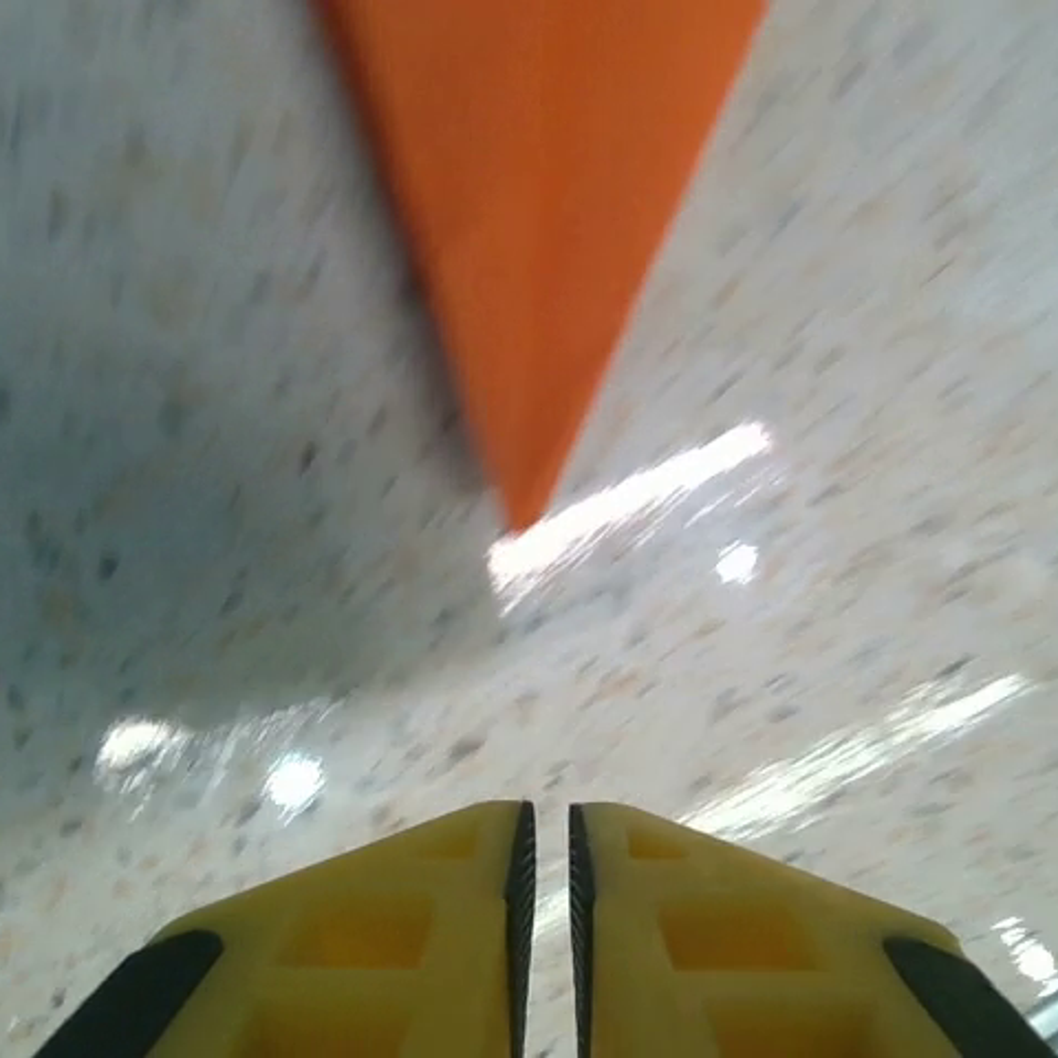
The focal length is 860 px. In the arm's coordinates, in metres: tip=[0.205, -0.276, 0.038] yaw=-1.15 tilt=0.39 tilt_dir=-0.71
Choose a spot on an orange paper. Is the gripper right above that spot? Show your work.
Orange paper: pixel (536, 126)
Where the gripper would land: (478, 713)
Offset right in the image ≈ 0.008 m
Offset up in the image ≈ 0.075 m
Image right, in the arm's axes = (cos(yaw), sin(yaw)) = (cos(-1.15), sin(-1.15)) = (0.408, -0.913)
Image up, in the arm's axes = (-sin(yaw), cos(yaw)) = (0.913, 0.408)
Move = offset right × image right + offset up × image up = 0.008 × (0.408, -0.913) + 0.075 × (0.913, 0.408) = (0.072, 0.023) m
Goal = tip + move = (0.205, -0.276) + (0.072, 0.023) = (0.277, -0.253) m
Distance to move = √(0.072² + 0.023²) = 0.076 m
Lined up (within 0.02 m)? 0.076 ≥ 0.02, so no
